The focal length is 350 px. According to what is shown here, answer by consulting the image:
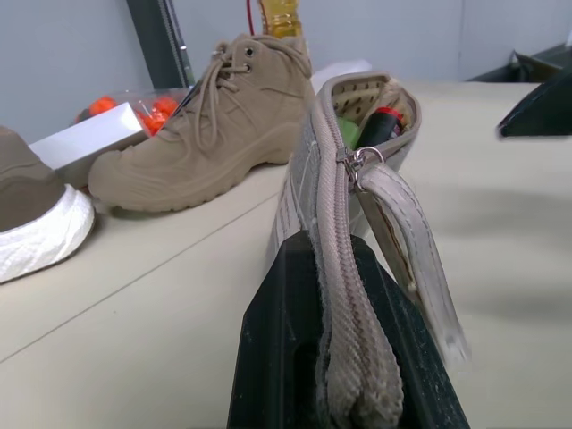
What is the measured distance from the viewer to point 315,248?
2.86 inches

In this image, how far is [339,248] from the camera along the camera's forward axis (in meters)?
0.07

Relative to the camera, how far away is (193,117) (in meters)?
0.33

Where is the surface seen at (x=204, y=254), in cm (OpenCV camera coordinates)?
(-5.9, 2.8, 26.6)

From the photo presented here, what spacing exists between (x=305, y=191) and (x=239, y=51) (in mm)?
267

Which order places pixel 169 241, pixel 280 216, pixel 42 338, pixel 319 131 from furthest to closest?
pixel 169 241 > pixel 42 338 > pixel 280 216 > pixel 319 131

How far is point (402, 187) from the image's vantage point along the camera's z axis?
9.2cm

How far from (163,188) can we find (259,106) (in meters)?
0.12

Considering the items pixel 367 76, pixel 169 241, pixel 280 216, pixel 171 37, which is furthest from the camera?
pixel 171 37

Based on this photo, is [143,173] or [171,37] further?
[171,37]

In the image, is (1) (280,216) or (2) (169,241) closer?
(1) (280,216)

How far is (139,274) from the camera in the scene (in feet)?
0.84

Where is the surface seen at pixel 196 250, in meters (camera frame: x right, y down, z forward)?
(-0.067, 0.026, 0.272)

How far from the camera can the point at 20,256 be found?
0.875 feet

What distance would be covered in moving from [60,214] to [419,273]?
286mm

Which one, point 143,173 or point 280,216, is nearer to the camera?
point 280,216

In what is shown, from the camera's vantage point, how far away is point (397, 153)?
14.2 cm

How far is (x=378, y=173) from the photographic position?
0.303 feet

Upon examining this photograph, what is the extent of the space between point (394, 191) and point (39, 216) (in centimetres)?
28.8

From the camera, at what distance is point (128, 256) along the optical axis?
0.28 m

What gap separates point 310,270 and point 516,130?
14.2 centimetres

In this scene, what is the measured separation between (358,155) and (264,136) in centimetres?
26.8

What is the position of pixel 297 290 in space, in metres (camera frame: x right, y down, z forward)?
(0.003, 0.014, 0.066)
